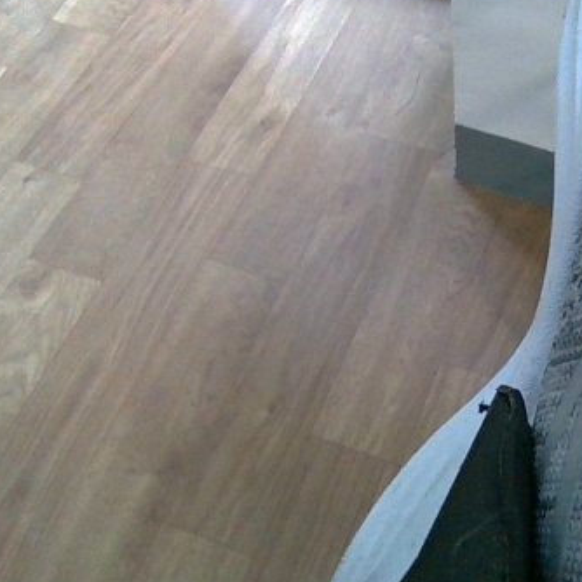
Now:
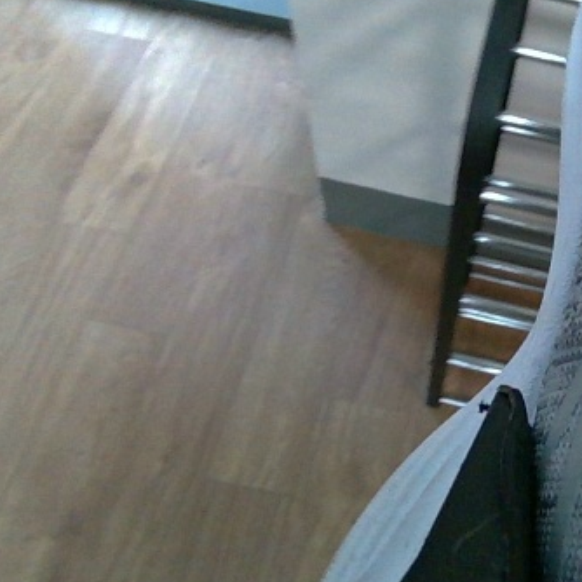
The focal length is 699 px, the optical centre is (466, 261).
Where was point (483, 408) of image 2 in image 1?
on the gripper
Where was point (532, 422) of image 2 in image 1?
on the gripper
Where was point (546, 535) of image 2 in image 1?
on the gripper
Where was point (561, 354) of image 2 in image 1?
on the gripper
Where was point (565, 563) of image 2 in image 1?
on the gripper
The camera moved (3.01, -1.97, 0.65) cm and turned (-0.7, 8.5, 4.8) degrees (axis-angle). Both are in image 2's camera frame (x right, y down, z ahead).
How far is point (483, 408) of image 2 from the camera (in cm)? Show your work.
Match in image 1: it moves with the camera, so can't triangulate
Depth ≈ 11.2 cm
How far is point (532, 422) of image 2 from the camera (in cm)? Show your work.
Match in image 1: it moves with the camera, so can't triangulate
Depth ≈ 9.1 cm
